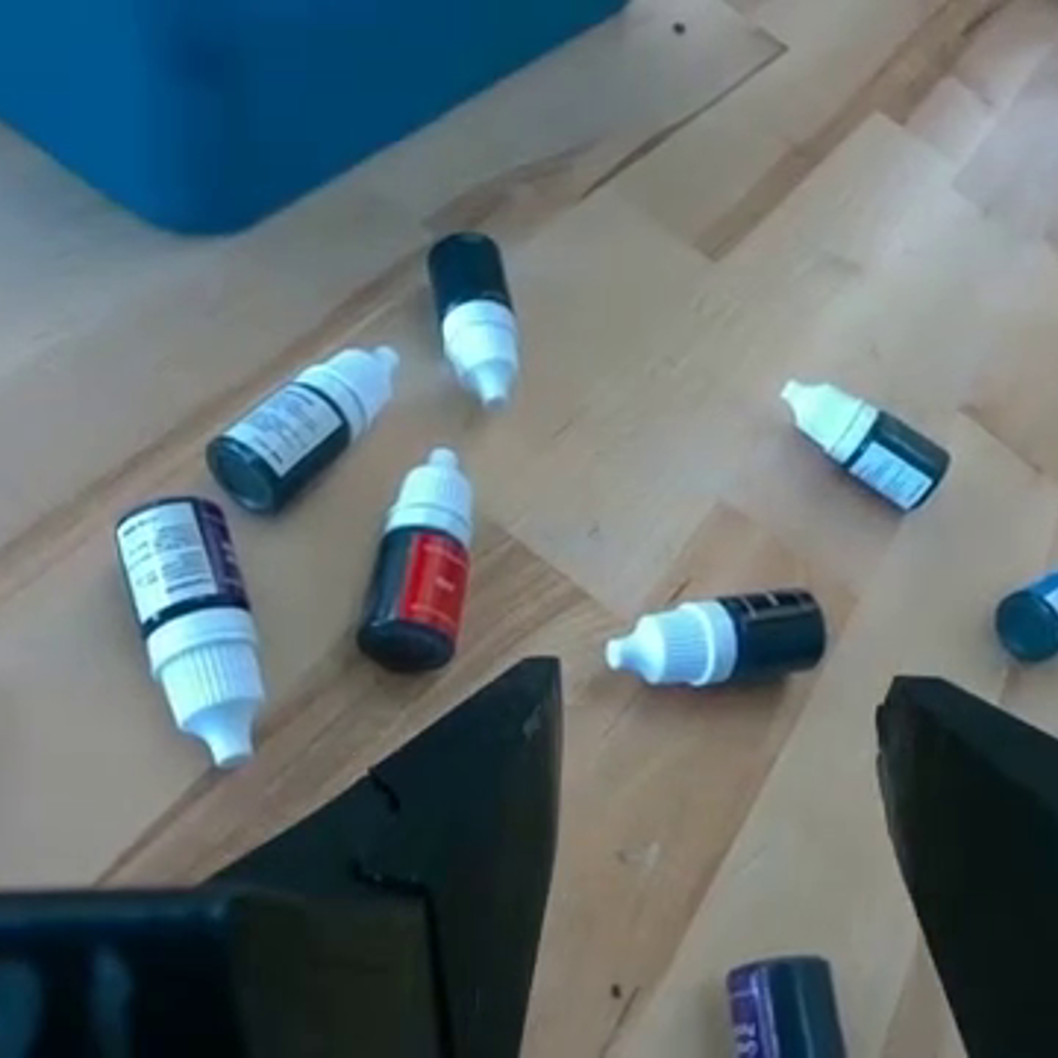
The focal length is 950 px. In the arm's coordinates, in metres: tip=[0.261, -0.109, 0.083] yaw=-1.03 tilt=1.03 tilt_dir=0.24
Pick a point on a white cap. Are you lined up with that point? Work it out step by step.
White cap: at (677, 650)
Going straight down, the gripper lands at: (484, 891)
Gap right in the image ≈ 0.033 m
Gap up in the image ≈ 0.050 m
Image right, in the arm's axes = (cos(yaw), sin(yaw)) = (cos(-1.03), sin(-1.03)) = (0.515, -0.857)
Image up, in the arm's axes = (-sin(yaw), cos(yaw)) = (0.857, 0.515)
Move = gap right × image right + gap up × image up = 0.033 × (0.515, -0.857) + 0.050 × (0.857, 0.515) = (0.060, -0.003) m
New position = tip + move = (0.261, -0.109) + (0.060, -0.003) = (0.321, -0.112) m
Length of the move = √(0.060² + (-0.003)²) = 0.060 m
Lined up (within 0.02 m)? 0.060 ≥ 0.02, so no
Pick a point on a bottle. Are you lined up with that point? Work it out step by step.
Bottle: at (286, 442)
Going straight down, the gripper lands at: (484, 891)
Gap right in the image ≈ -0.055 m
Gap up in the image ≈ 0.078 m
Image right, in the arm's axes = (cos(yaw), sin(yaw)) = (cos(-1.03), sin(-1.03)) = (0.515, -0.857)
Image up, in the arm's axes = (-sin(yaw), cos(yaw)) = (0.857, 0.515)
Move = gap right × image right + gap up × image up = -0.055 × (0.515, -0.857) + 0.078 × (0.857, 0.515) = (0.039, 0.087) m
New position = tip + move = (0.261, -0.109) + (0.039, 0.087) = (0.300, -0.022) m
Length of the move = √(0.039² + 0.087²) = 0.095 m
Lined up (within 0.02 m)? 0.095 ≥ 0.02, so no
